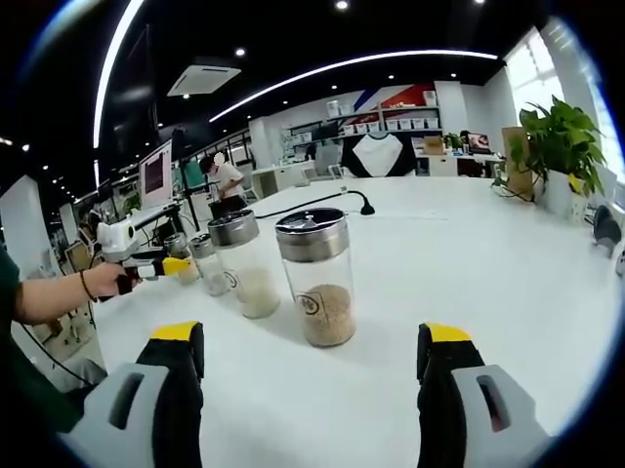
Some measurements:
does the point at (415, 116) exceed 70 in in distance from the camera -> Yes.
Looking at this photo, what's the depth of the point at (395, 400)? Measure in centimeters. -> 10.8 cm.
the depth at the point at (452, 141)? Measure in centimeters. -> 217.1 cm.
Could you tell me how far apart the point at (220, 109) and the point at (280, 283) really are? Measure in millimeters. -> 5192 mm.
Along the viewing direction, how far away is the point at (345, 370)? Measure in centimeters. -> 14.7 cm.
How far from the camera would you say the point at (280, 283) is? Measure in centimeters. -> 29.3 cm.
